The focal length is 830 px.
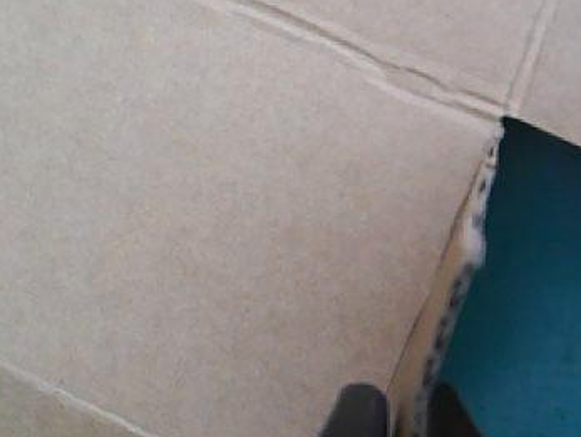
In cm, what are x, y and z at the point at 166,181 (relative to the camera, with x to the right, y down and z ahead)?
(-3.1, -0.9, 21.3)

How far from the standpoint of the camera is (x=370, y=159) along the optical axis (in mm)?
193

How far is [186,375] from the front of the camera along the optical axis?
0.725 feet

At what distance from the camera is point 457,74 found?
182 mm

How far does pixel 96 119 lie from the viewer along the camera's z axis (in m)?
0.217

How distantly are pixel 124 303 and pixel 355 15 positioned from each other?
0.096m

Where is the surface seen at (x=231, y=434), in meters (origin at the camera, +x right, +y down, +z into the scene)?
(-0.015, 0.056, 0.219)

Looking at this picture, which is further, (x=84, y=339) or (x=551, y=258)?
(x=84, y=339)

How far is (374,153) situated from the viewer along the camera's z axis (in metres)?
0.192

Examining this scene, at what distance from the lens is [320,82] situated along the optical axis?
7.65 inches

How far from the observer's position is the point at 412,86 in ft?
0.612

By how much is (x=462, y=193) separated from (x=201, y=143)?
6.6 cm

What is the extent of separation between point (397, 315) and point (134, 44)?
0.092m

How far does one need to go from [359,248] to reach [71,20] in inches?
3.61

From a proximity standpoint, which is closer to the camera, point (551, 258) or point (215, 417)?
point (551, 258)

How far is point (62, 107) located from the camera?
22.0cm

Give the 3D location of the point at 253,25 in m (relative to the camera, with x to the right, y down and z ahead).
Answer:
(-0.008, -0.045, 0.198)

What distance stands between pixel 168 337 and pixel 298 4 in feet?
0.300

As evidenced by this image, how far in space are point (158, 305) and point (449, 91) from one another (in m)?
0.094

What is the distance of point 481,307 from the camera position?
0.616 feet

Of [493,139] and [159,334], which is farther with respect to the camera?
[159,334]
